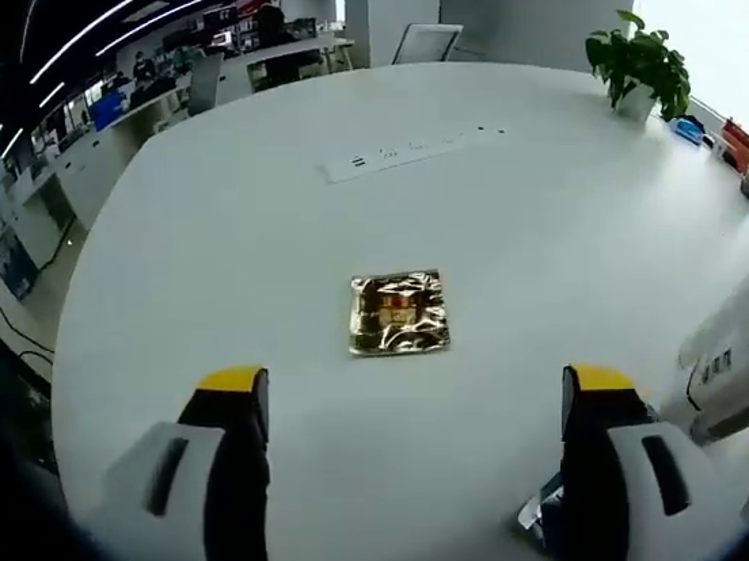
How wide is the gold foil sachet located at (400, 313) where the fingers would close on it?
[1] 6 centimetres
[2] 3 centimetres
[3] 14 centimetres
1
